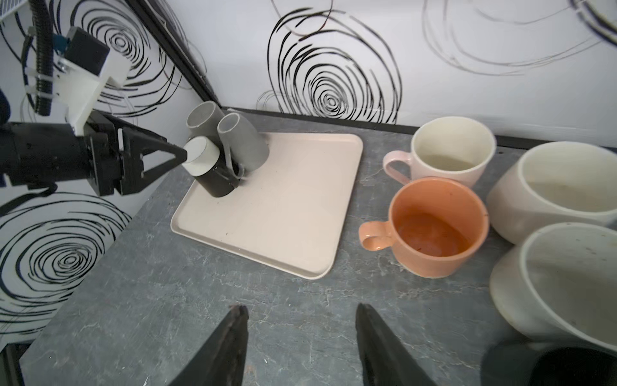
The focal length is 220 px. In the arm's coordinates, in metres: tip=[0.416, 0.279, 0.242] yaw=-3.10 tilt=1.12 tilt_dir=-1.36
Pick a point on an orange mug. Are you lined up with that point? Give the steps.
Orange mug: pixel (433, 231)
Where the gripper would land, going straight down: (360, 342)
Error right in the picture: about 0.119 m
Error up in the picture: about 0.115 m
Picture right, in the arm's axes = (cos(yaw), sin(yaw)) = (cos(-3.10), sin(-3.10)) = (-0.999, -0.042)
Picture up, in the arm's axes = (-sin(yaw), cos(yaw)) = (0.042, -0.999)
Move = error right * picture right + error up * picture up = 0.119 * (-0.999, -0.042) + 0.115 * (0.042, -0.999) = (-0.114, -0.120) m
New position = tip + move = (0.416, 0.279) + (-0.114, -0.120) = (0.302, 0.159) m
Length of the move = sqrt((-0.114)^2 + (-0.120)^2) = 0.166 m
Lined up (within 0.02 m)? 0.166 >= 0.02, so no
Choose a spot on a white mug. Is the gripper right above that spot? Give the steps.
White mug: pixel (558, 185)
Where the gripper would land, going straight down: (360, 342)
Error right in the picture: about 0.243 m
Error up in the picture: about 0.128 m
Picture right, in the arm's axes = (cos(yaw), sin(yaw)) = (cos(-3.10), sin(-3.10)) = (-0.999, -0.042)
Picture up, in the arm's axes = (-sin(yaw), cos(yaw)) = (0.042, -0.999)
Move = error right * picture right + error up * picture up = 0.243 * (-0.999, -0.042) + 0.128 * (0.042, -0.999) = (-0.237, -0.138) m
New position = tip + move = (0.416, 0.279) + (-0.237, -0.138) = (0.179, 0.141) m
Length of the move = sqrt((-0.237)^2 + (-0.138)^2) = 0.274 m
Lined up (within 0.02 m)? 0.274 >= 0.02, so no
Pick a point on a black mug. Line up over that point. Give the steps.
Black mug: pixel (204, 165)
Where the gripper would land, going straight down: (360, 342)
Error right in the picture: about -0.244 m
Error up in the picture: about 0.271 m
Picture right, in the arm's axes = (cos(yaw), sin(yaw)) = (cos(-3.10), sin(-3.10)) = (-0.999, -0.042)
Picture up, in the arm's axes = (-sin(yaw), cos(yaw)) = (0.042, -0.999)
Move = error right * picture right + error up * picture up = -0.244 * (-0.999, -0.042) + 0.271 * (0.042, -0.999) = (0.255, -0.260) m
New position = tip + move = (0.416, 0.279) + (0.255, -0.260) = (0.671, 0.019) m
Length of the move = sqrt(0.255^2 + (-0.260)^2) = 0.364 m
Lined up before moving (within 0.02 m)? 0.364 >= 0.02, so no
